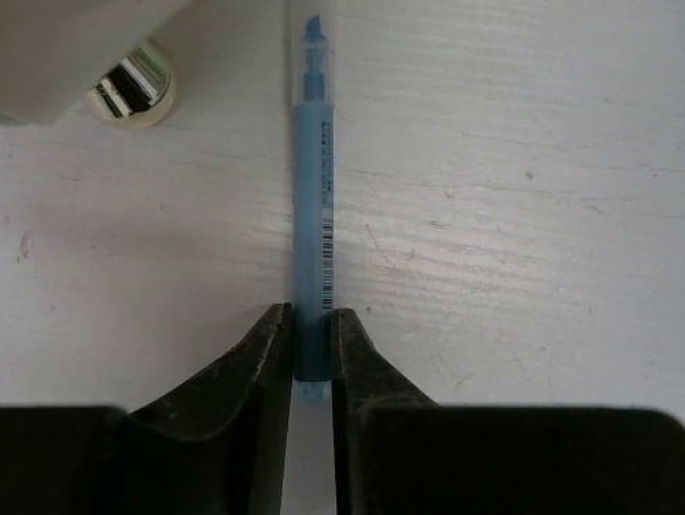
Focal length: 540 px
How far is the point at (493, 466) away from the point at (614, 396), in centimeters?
roughly 14.6 cm
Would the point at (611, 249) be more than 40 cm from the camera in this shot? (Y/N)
N
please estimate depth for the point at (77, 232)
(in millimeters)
roughly 150 mm
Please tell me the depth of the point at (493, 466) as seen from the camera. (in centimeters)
roughly 3.2 cm
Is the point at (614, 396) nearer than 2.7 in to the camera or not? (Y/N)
N
